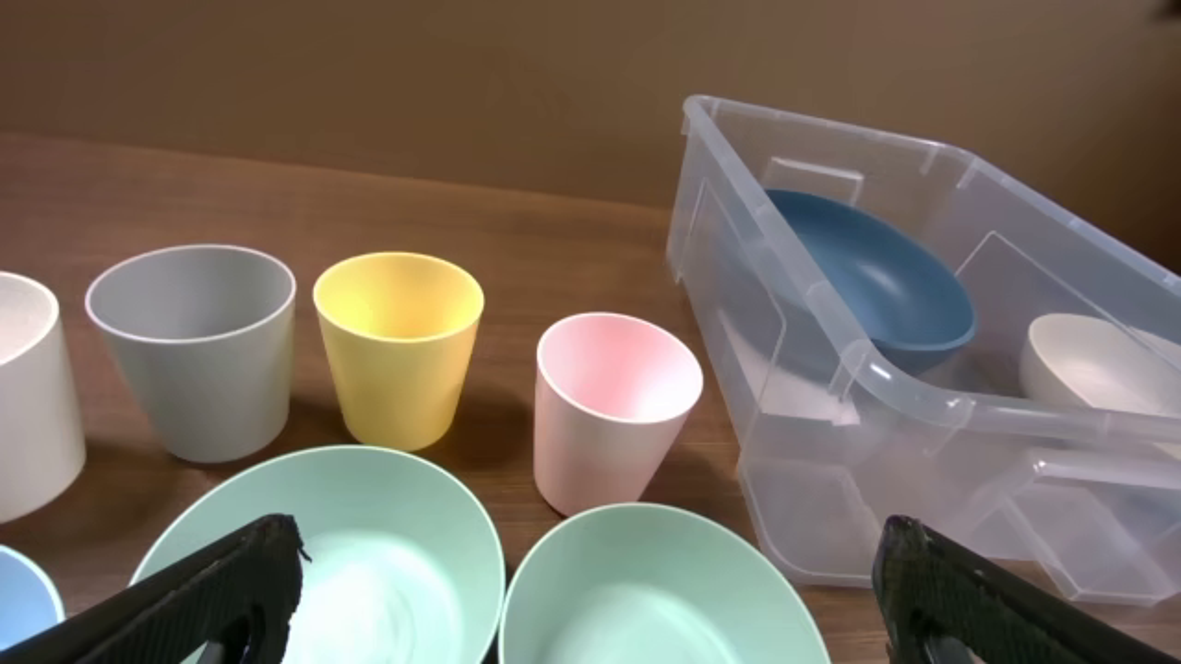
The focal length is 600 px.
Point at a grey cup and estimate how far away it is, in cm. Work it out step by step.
Pixel: (190, 305)
Edges: (190, 246), (190, 460)
Apparent span = 460 - 246 = 214 px
Real span ≈ 9.9 cm
Distance = focal length * real span / apparent span = 600 * 9.9 / 214 = 27.8 cm
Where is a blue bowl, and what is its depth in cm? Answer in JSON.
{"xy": [905, 294], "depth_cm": 46.6}
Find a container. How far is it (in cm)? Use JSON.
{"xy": [1039, 480], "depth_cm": 24.3}
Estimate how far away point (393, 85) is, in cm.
52.9
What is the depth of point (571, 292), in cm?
46.7
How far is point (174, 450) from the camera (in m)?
0.276
